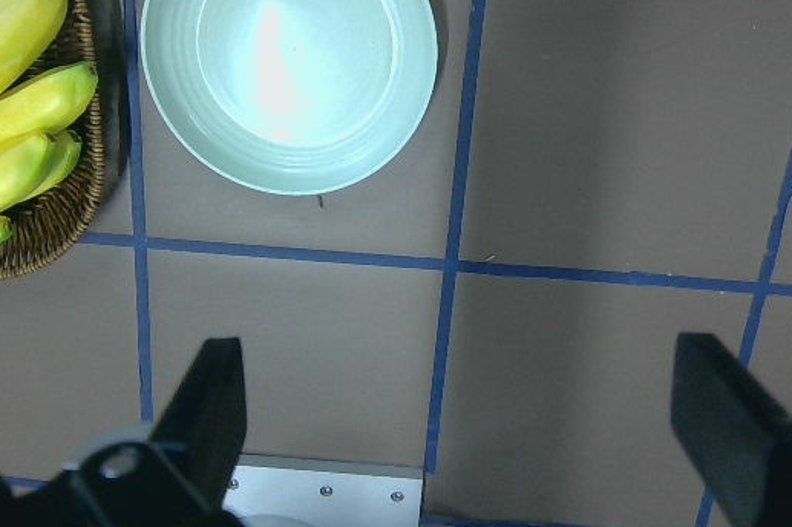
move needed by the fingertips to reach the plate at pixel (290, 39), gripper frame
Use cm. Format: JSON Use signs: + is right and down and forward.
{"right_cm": -9.8, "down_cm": -6.0, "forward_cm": 34.6}
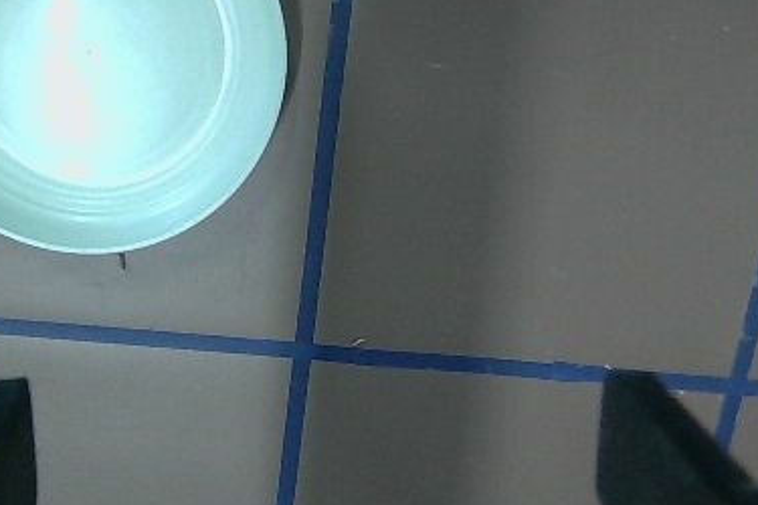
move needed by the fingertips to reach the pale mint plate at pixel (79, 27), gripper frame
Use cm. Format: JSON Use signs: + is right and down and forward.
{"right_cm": -10.0, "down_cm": -4.2, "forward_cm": 31.8}
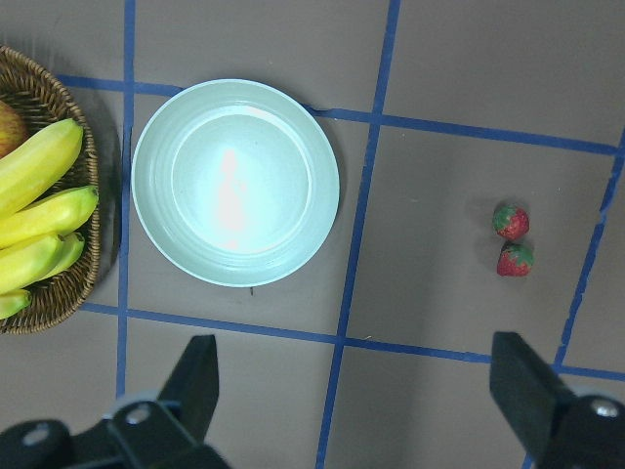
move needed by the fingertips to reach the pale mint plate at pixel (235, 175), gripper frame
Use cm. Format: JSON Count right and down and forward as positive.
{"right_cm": -10.0, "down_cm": -3.4, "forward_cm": 29.7}
